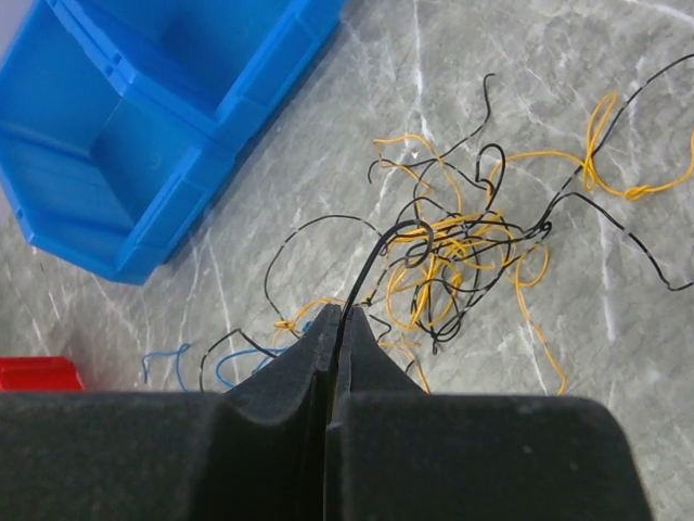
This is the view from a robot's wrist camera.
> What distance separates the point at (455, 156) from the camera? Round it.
32cm.
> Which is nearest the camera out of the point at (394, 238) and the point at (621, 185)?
The nearer one is the point at (621, 185).
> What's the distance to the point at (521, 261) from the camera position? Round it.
The camera is 29cm from the point at (521, 261).
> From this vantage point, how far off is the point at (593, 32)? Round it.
29cm, roughly.
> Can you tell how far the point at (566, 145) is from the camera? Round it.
It's roughly 29cm from the lens.
